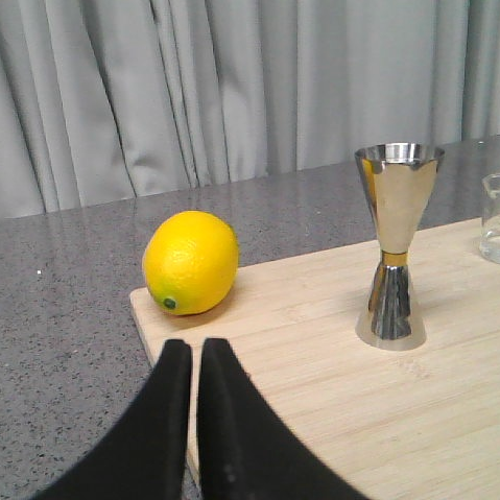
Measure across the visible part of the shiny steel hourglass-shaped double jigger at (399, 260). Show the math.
True size ≈ 12.1 cm
Endpoints: (399, 143), (399, 350)
Size in pixels = 350 - 143 = 207 px
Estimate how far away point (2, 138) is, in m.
0.65
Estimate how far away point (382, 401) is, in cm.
26.7
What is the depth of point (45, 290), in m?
0.47
